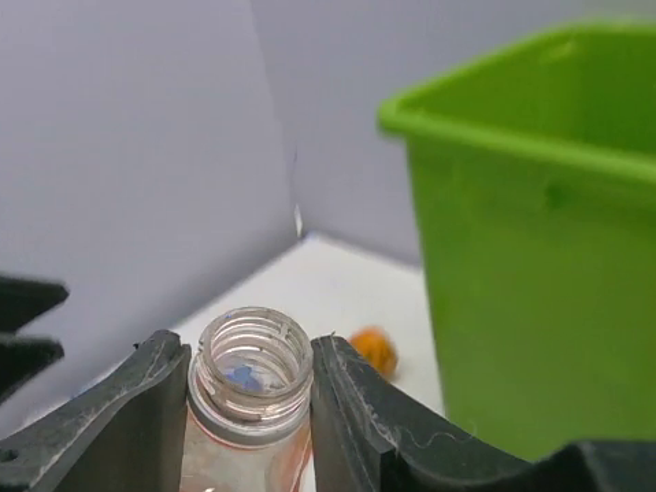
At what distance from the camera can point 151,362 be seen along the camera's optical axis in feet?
0.372

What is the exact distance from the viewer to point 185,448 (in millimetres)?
138

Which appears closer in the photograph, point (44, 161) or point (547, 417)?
point (547, 417)

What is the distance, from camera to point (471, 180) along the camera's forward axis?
0.463m

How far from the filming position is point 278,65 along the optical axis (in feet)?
3.227

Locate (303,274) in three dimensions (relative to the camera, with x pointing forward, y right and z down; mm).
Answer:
(1021, -44, 50)

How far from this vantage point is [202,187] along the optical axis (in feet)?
3.191

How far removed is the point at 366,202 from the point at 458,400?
42.8 centimetres

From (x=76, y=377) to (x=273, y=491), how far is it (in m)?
0.829

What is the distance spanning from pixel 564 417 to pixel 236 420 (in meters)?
0.462

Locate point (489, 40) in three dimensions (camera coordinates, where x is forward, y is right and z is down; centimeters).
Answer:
(73.1, 18.7, -24.0)

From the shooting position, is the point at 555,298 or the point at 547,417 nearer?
the point at 555,298

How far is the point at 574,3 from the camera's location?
0.653m

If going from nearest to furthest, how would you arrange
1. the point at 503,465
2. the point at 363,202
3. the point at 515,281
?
the point at 503,465, the point at 515,281, the point at 363,202

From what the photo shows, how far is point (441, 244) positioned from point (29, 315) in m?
0.346

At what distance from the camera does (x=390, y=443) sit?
0.262ft

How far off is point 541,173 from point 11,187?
0.645 meters

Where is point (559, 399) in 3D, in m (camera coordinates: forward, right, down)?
(0.518, 0.193, 0.130)

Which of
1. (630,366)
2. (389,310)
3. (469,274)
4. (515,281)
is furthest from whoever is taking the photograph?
(389,310)

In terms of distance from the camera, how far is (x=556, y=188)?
41.0 cm

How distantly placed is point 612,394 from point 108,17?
2.413 feet

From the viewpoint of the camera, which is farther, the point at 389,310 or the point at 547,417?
the point at 389,310

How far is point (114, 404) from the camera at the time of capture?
0.295ft
